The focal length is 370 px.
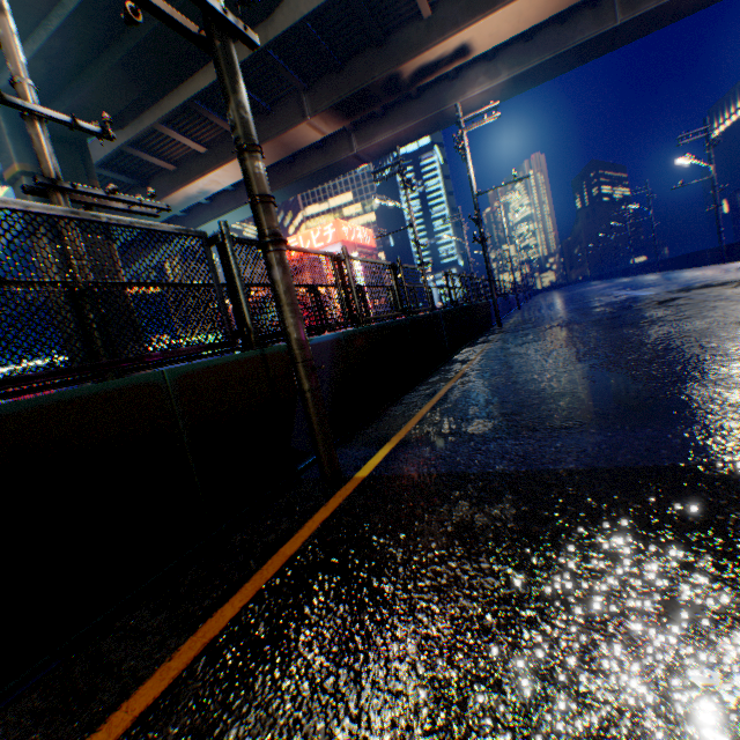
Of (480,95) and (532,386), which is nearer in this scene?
(532,386)

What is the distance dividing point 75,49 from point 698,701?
20.7 meters

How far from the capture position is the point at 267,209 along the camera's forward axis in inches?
126

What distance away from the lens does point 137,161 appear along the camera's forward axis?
2212 centimetres

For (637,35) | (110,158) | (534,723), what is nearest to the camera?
(534,723)

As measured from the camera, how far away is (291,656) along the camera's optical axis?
1607mm

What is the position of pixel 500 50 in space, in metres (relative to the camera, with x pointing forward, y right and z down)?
(19.73, 6.94, -17.05)

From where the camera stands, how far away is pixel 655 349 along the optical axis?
564 centimetres

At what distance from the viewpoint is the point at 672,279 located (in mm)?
22969

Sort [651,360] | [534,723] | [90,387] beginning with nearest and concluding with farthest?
[534,723], [90,387], [651,360]

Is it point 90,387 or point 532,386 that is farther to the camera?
point 532,386

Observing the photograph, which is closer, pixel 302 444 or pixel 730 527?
pixel 730 527

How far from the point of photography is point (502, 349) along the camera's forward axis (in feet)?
31.3

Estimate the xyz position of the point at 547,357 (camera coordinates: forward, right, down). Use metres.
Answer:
(7.02, 3.37, -0.23)

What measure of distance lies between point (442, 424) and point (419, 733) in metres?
3.32

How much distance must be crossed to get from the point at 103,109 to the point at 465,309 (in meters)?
17.1

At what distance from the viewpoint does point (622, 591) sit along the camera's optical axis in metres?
1.54

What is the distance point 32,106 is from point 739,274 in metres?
22.0

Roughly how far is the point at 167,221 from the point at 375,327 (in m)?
32.7

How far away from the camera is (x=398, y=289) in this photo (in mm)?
8328

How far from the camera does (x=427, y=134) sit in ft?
78.1

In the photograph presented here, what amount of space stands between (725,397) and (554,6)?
66.0 ft

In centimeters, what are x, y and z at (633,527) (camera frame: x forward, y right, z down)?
(190, 135, 81)
